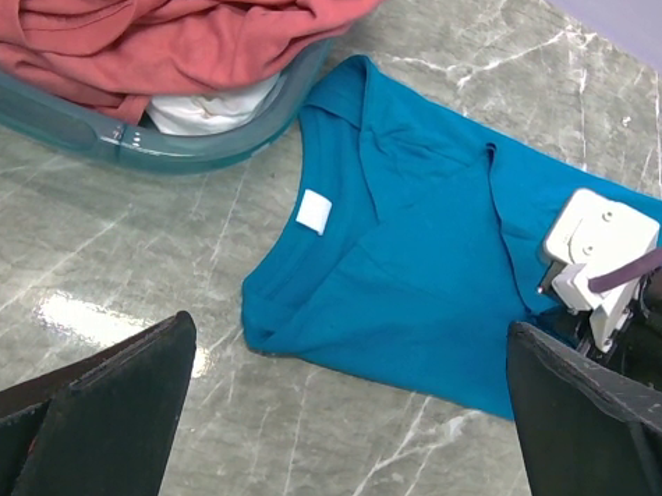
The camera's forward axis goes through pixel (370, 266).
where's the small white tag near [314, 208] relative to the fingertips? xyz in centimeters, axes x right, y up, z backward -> (-3.4, 5.9, -23.7)
